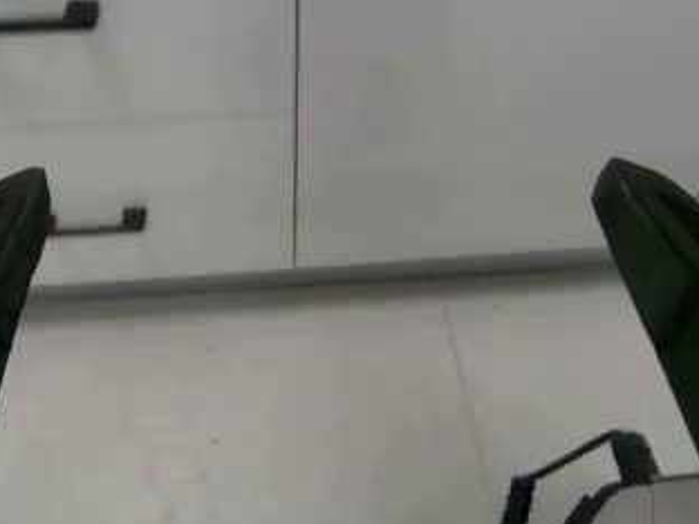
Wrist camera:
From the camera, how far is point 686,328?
4.3 inches
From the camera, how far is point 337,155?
24.0 inches
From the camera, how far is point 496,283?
33.7 inches
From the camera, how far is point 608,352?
32.1 inches
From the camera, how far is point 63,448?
27.5 inches
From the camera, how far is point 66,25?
17.9 inches
